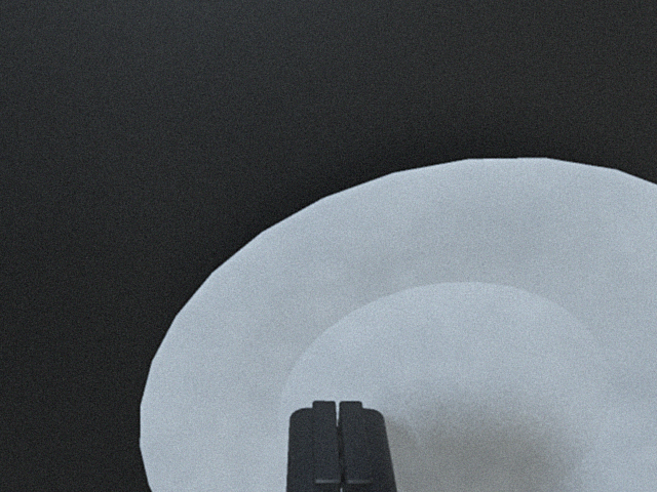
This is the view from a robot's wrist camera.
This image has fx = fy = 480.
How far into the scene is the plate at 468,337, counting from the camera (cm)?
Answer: 18.8 cm
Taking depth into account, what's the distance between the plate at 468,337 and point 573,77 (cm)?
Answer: 9.7 cm
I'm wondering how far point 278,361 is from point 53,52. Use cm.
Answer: 12.9 cm
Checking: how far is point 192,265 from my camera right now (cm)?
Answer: 17.3 cm
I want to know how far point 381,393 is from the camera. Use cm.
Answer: 19.8 cm
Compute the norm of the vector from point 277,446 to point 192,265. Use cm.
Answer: 9.2 cm
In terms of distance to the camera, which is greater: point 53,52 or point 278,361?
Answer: point 278,361
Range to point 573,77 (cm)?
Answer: 15.1 cm
